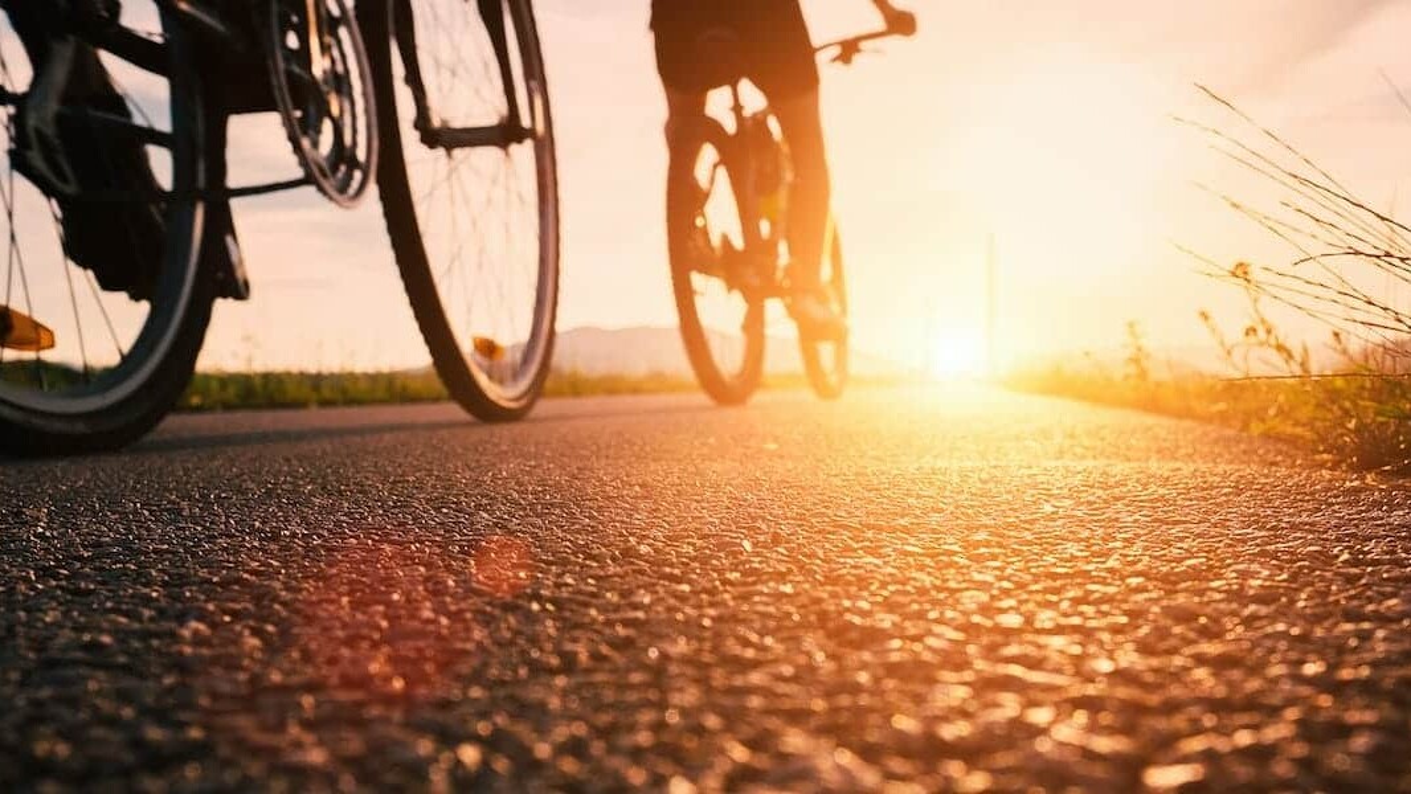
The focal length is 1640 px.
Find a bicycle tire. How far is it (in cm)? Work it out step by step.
Location: (683, 271)
Edge pixels: (695, 125), (728, 404)
Span in pixels = √((728 - 695)² + (404 - 125)²) = 281 px
Real span ≈ 68.9 cm
Depth = focal length · real span / span in pixels = 1640 · 68.9 / 281 = 402.1 cm
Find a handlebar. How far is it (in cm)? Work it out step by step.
Location: (855, 44)
Edge pixels: (814, 50), (910, 33)
Span in pixels = √((910 - 814)² + (50 - 33)²) = 97 px
Real span ≈ 24.7 cm
Depth = focal length · real span / span in pixels = 1640 · 24.7 / 97 = 417.6 cm
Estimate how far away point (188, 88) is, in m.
2.731
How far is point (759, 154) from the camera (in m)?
4.063
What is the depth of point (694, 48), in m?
3.623
